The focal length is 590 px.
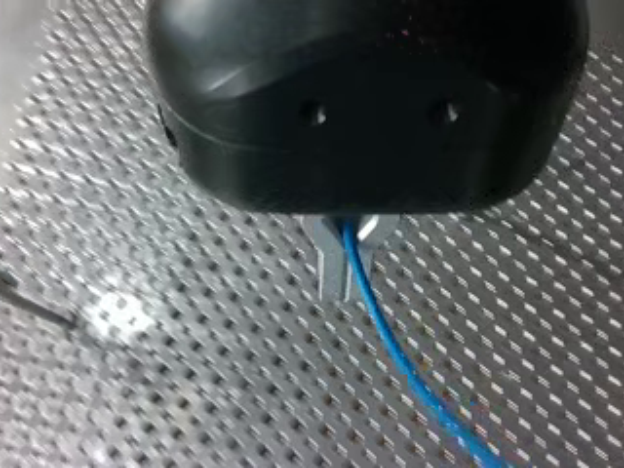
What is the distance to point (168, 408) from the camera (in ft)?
1.330

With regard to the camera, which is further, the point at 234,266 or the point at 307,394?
the point at 234,266

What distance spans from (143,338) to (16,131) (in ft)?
0.658

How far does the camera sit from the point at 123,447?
39.7 cm

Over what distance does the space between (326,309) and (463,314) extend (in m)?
0.099

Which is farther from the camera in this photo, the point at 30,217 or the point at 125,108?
the point at 125,108

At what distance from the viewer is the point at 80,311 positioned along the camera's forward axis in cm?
42.6

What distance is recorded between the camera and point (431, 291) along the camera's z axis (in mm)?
432

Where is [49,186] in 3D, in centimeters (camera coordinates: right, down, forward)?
(-20.4, -3.7, 45.8)

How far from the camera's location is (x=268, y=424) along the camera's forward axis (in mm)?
406

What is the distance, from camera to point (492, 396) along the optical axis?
1.340 feet

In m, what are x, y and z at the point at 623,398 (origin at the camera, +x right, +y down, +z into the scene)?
(0.213, 0.113, 0.410)

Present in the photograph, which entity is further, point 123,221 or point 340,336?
point 123,221

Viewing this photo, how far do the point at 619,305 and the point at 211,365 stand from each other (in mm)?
295

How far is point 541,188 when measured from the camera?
1.514 ft

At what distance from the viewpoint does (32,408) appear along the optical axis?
1.327 ft

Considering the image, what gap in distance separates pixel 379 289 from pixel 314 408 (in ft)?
0.316
